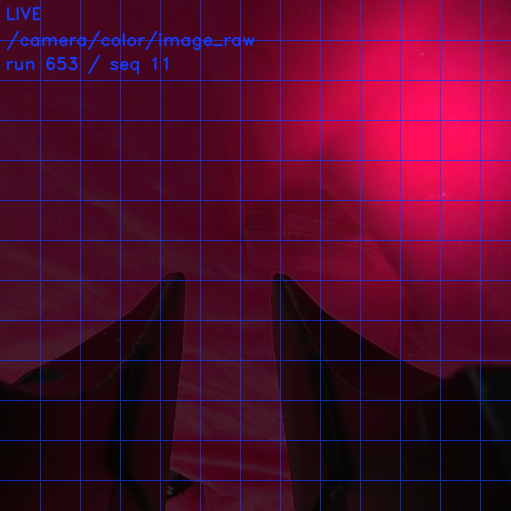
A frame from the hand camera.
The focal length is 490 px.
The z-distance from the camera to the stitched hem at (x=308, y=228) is 6.1 inches.
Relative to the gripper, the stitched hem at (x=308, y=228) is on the right.
